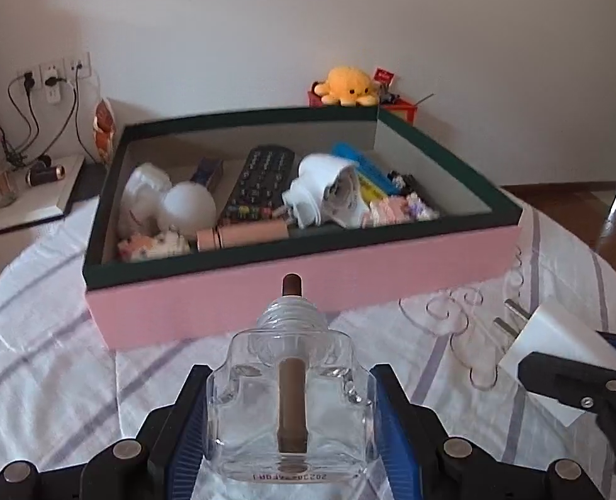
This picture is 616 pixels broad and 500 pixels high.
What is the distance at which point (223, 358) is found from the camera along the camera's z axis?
202 mm

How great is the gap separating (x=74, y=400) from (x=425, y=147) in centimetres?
34.5

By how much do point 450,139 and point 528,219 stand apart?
1.461 m

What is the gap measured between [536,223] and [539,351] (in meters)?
0.240

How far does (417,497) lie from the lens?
6.6 centimetres

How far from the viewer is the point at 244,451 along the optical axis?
0.091 m

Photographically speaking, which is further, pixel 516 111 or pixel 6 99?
pixel 516 111

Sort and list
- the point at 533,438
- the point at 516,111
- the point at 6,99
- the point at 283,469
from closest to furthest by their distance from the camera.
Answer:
the point at 283,469, the point at 533,438, the point at 6,99, the point at 516,111

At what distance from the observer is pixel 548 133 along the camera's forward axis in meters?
1.846

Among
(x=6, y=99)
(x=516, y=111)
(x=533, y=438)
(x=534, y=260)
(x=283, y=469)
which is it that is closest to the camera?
(x=283, y=469)

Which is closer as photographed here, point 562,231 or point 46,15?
point 562,231

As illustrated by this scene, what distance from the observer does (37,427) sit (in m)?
0.148

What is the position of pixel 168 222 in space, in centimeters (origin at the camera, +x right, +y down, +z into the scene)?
(-9.4, -1.9, 25.0)

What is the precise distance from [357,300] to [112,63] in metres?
1.190

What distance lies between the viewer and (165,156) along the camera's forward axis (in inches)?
14.65

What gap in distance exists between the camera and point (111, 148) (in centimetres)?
106.4

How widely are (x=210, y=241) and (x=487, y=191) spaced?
0.207 metres

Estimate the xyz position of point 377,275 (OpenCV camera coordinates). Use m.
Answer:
(0.042, 0.015, 0.229)

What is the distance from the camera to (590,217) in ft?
6.587

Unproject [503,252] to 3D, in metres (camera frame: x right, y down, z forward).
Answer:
(0.143, 0.000, 0.258)

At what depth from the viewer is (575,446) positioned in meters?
0.155

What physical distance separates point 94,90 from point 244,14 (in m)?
0.540

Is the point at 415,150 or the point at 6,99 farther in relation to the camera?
the point at 6,99
